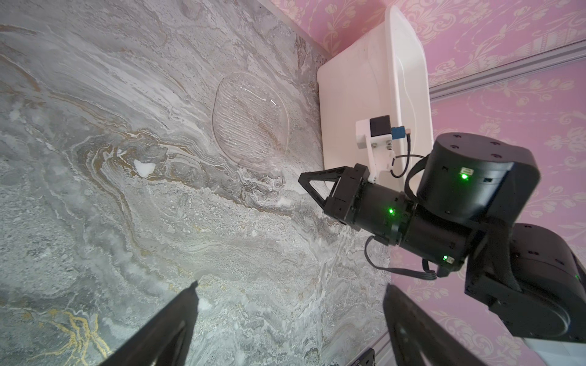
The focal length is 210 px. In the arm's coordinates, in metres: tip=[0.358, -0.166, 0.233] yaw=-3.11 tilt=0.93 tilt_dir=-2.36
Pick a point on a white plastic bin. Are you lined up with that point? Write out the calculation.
White plastic bin: pixel (373, 80)
Going straight down, the gripper lands at: (162, 240)
Error right in the image: about 0.287 m
Error up in the image: about 0.247 m
Image right, in the arm's axes = (cos(yaw), sin(yaw)) = (cos(-3.11), sin(-3.11)) = (-1.000, -0.032)
Image up, in the arm's axes = (-sin(yaw), cos(yaw)) = (0.032, -1.000)
Move = error right * image right + error up * image up = 0.287 * (-1.000, -0.032) + 0.247 * (0.032, -1.000) = (-0.279, -0.256) m
New position = tip + move = (0.358, -0.166) + (-0.279, -0.256) = (0.079, -0.422) m
Distance to move = sqrt((-0.279)^2 + (-0.256)^2) = 0.379 m
Lined up (within 0.02 m)? 0.379 >= 0.02, so no
